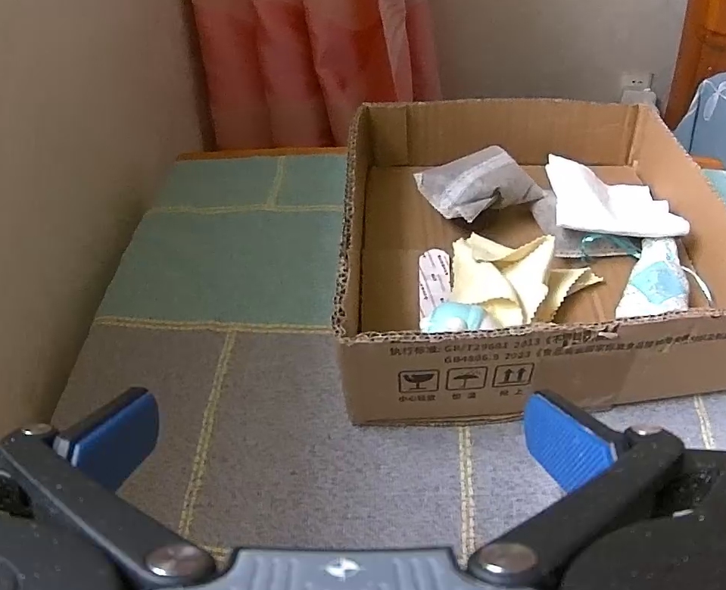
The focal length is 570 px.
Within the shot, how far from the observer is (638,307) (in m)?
0.32

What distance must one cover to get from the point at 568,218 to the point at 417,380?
0.16 meters

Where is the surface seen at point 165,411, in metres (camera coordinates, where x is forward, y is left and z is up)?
(0.326, 0.120, -0.072)

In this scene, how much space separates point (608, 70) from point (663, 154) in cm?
87.9

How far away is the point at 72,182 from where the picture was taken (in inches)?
15.20

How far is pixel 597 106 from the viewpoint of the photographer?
0.43 meters

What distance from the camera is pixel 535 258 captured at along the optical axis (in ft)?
1.10

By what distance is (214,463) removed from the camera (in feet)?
0.99

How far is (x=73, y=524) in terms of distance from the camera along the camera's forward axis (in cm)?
6.7

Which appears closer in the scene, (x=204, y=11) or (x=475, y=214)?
(x=475, y=214)

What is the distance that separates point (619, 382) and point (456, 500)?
109mm

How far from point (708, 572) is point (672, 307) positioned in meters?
0.29

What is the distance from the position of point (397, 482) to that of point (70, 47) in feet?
1.29

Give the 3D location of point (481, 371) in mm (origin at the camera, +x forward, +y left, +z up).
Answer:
(276, -59, -38)

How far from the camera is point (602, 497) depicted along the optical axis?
7.5cm

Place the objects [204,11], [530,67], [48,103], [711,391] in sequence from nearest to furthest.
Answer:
[711,391] < [48,103] < [204,11] < [530,67]

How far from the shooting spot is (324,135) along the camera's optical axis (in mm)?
770

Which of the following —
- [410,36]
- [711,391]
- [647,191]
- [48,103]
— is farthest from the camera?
[410,36]

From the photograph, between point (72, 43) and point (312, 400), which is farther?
point (72, 43)

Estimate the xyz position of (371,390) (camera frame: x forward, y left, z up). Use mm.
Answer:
(287, -4, -49)

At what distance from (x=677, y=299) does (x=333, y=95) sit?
555 mm

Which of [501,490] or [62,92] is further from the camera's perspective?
[62,92]

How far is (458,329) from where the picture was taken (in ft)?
0.94
